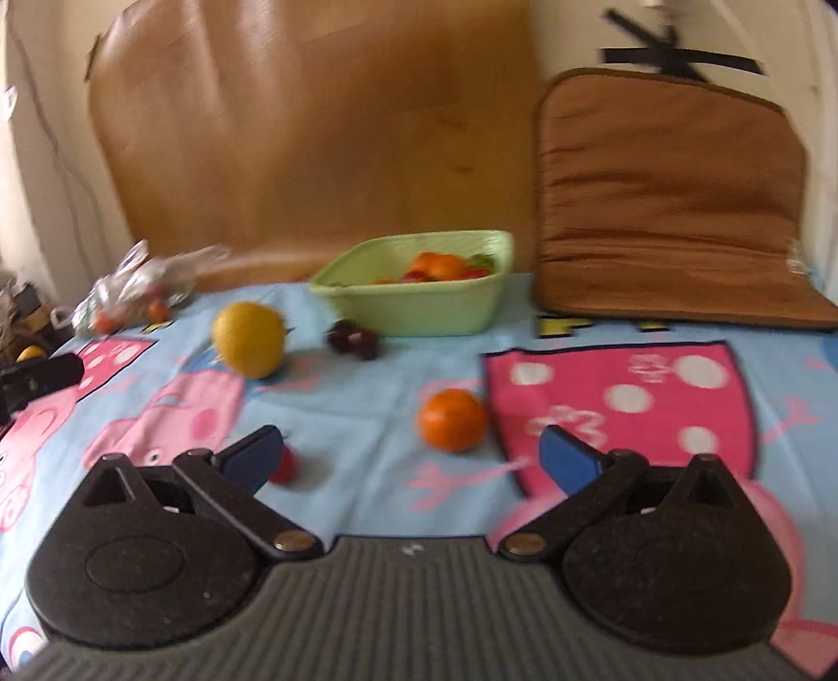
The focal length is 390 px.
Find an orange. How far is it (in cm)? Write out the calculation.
Location: (452, 421)
Opposite edges: (423, 439), (483, 404)
Size in the image = sqrt((483 - 423)**2 + (439 - 404)**2) = 69 px
True size ~ 3.8 cm
Distance = focal length * true size / size in the image = 390 * 3.8 / 69 = 21.5 cm
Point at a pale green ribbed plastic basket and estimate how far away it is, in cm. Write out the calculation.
Location: (432, 308)
Opposite edges: (310, 286), (503, 282)
Size in the image = sqrt((503 - 310)**2 + (286 - 282)**2) = 193 px
True size ~ 16.1 cm
Distance = focal length * true size / size in the image = 390 * 16.1 / 193 = 32.5 cm
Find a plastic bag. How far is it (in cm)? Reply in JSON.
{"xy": [141, 292], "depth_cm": 47.8}
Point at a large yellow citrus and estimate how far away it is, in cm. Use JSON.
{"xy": [249, 332], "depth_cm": 28.4}
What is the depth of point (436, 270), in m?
0.386
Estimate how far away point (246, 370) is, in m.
0.290
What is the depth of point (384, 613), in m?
0.042
